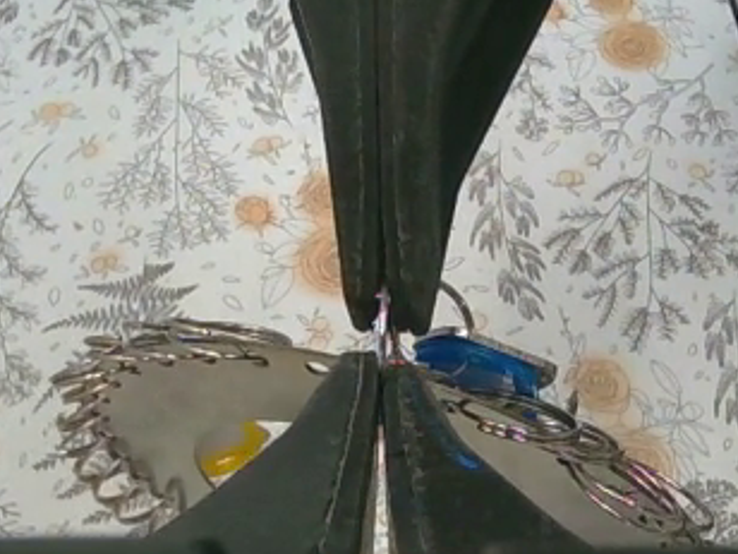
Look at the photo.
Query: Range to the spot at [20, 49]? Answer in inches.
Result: 22.7 inches.
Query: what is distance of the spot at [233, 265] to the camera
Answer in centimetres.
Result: 48.0 centimetres.
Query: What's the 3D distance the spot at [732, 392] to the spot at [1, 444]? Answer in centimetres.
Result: 33.6 centimetres.
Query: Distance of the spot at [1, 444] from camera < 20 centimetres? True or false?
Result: False.
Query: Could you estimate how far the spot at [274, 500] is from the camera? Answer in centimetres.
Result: 8.9 centimetres.
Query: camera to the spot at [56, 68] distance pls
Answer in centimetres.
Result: 56.6 centimetres.
